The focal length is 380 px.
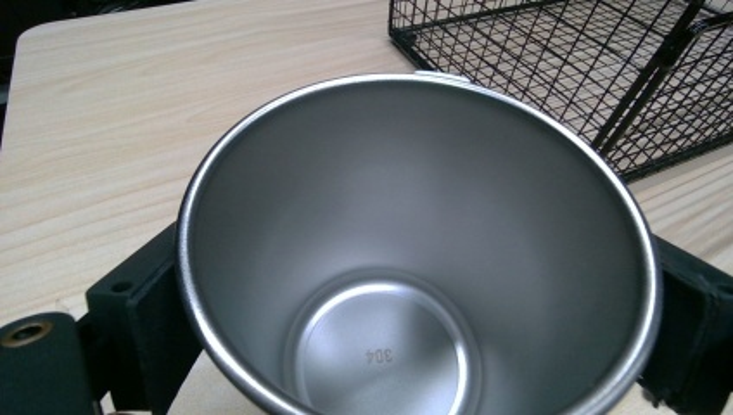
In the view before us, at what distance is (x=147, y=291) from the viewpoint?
0.062 m

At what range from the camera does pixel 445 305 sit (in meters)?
0.105

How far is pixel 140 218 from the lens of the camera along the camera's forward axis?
0.190m

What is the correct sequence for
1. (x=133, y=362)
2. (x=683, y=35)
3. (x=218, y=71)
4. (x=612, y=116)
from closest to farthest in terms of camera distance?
(x=133, y=362) → (x=683, y=35) → (x=612, y=116) → (x=218, y=71)

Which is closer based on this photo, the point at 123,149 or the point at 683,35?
the point at 683,35

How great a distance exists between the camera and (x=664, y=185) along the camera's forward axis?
0.221 meters

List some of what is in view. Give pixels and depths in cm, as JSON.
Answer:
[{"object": "cup", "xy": [415, 251], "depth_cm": 10.9}]

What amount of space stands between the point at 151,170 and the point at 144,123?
1.82 inches

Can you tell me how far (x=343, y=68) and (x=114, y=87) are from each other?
16.4 centimetres

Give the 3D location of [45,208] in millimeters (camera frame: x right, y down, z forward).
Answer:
(-164, 1, 191)

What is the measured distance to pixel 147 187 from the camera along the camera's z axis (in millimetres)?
203

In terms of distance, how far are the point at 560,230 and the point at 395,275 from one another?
0.047m

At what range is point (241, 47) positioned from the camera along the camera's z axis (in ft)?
0.998

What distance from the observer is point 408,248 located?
0.109 meters

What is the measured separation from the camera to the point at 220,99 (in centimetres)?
25.8

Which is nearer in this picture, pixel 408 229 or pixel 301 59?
pixel 408 229

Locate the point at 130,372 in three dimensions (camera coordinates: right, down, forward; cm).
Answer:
(-3.9, 2.8, 6.3)

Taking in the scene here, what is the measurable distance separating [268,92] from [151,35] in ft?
0.445
